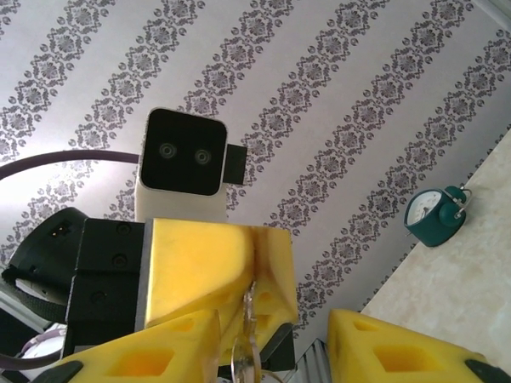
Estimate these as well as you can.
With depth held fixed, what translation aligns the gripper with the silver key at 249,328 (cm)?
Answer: left by 0.7 and down by 0.3
